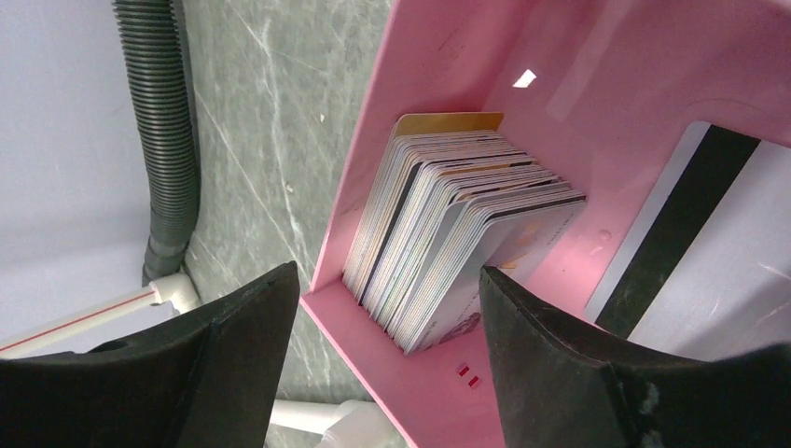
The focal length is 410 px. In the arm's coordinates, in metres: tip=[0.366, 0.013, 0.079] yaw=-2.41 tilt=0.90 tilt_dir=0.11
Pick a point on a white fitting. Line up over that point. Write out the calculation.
White fitting: pixel (353, 424)
Where the gripper would land: (408, 263)
Gap right in the picture ~ -0.075 m
Gap up in the picture ~ -0.166 m
Picture right, in the arm's axes = (cos(yaw), sin(yaw)) = (cos(-2.41), sin(-2.41)) = (-0.744, -0.668)
Picture up, in the arm's axes = (-sin(yaw), cos(yaw)) = (0.668, -0.744)
Move = gap right * picture right + gap up * picture up = -0.075 * (-0.744, -0.668) + (-0.166) * (0.668, -0.744) = (-0.055, 0.174) m
Goal = tip + move = (0.366, 0.013) + (-0.055, 0.174) = (0.311, 0.187) m
Length of the move = sqrt((-0.055)**2 + 0.174**2) = 0.182 m
Lined up before the move (within 0.02 m)? 0.182 >= 0.02, so no
